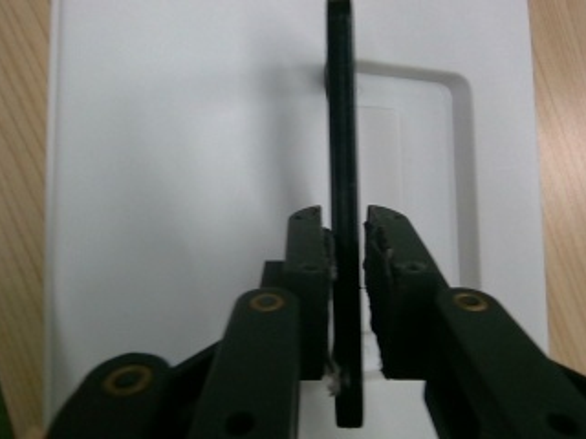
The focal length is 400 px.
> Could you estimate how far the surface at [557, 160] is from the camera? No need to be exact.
Approximately 19cm
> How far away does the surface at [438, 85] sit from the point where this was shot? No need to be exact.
Approximately 15cm
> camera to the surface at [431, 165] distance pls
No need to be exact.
Approximately 15cm
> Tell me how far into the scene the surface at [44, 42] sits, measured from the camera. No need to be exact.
Approximately 14cm
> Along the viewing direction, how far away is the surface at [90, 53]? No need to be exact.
Approximately 12cm
